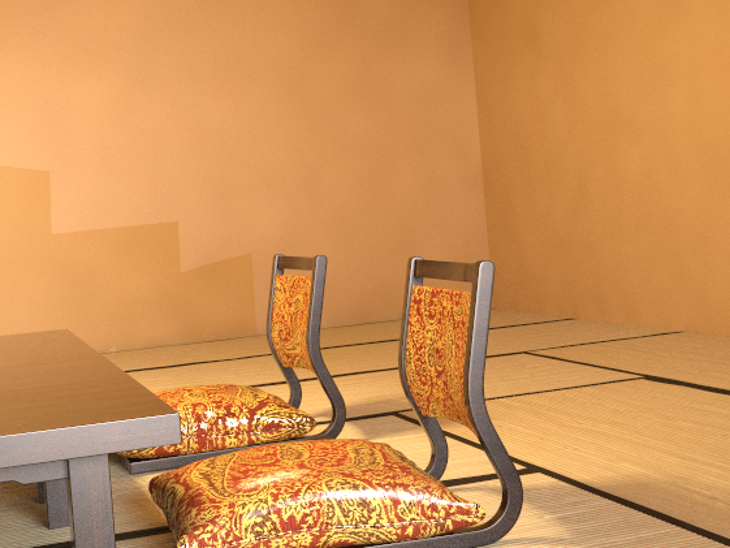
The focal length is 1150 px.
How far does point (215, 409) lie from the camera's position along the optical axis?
3214mm

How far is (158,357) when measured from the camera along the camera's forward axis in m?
5.93

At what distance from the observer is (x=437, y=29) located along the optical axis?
6984 mm

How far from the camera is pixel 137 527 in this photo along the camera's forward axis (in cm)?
258

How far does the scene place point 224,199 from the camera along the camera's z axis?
6562 millimetres

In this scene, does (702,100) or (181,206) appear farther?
(181,206)

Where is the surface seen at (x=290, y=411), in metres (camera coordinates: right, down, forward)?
(-0.21, 0.39, 3.27)

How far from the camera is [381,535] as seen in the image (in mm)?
2184

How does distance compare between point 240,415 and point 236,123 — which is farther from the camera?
point 236,123

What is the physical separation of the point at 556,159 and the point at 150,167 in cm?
224

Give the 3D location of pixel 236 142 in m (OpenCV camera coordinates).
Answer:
(-0.74, -0.76, 6.58)

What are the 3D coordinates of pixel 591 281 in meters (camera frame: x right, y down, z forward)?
(1.17, 0.04, 6.03)

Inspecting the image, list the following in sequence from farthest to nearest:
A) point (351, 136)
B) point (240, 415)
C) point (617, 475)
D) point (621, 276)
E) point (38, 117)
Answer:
1. point (351, 136)
2. point (38, 117)
3. point (621, 276)
4. point (240, 415)
5. point (617, 475)

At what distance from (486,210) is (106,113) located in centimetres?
237

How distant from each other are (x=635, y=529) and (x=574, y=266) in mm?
3953

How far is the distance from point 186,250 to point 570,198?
214 centimetres

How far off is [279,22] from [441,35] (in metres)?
1.03

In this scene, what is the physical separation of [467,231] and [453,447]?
157 inches

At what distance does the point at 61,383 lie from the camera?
238 cm

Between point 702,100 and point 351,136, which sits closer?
point 702,100

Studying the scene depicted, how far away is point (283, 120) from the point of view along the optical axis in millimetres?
6669

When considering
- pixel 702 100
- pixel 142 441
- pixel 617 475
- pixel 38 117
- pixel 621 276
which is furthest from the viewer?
pixel 38 117

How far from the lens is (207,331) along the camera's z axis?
21.5 ft
